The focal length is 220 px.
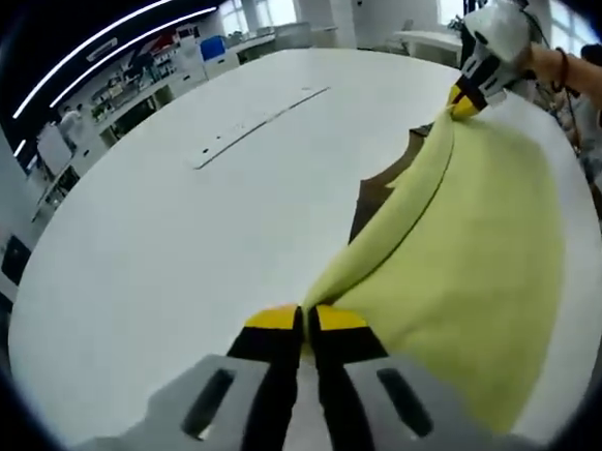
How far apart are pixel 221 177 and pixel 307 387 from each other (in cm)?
22.9

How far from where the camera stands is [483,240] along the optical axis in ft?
0.411

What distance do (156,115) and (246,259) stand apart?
0.726 meters

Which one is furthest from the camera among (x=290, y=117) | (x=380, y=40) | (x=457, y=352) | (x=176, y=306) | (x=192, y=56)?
(x=380, y=40)

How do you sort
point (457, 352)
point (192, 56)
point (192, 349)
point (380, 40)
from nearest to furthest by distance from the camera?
1. point (457, 352)
2. point (192, 349)
3. point (192, 56)
4. point (380, 40)

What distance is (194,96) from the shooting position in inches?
21.97

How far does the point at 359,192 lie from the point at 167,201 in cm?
23.1

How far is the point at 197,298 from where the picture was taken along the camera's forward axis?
156 mm

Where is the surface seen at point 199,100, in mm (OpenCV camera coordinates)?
(-295, -354, 502)

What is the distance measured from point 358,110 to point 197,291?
1.021ft

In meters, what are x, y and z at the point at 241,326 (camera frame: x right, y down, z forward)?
(-0.042, 0.071, 0.138)

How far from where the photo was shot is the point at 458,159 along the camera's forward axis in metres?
0.183

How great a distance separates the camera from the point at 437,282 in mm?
114

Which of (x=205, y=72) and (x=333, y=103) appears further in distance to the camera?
(x=205, y=72)

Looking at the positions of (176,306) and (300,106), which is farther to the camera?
(300,106)

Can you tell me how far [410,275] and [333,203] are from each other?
0.092m

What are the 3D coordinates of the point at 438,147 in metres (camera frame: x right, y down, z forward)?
(0.144, -0.080, 0.185)

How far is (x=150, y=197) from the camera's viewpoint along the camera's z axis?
25.8cm

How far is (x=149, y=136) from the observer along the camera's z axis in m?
0.439

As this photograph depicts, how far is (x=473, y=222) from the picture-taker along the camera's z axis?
0.136 meters

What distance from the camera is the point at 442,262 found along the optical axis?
122 millimetres

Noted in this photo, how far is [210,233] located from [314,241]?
3.93 inches
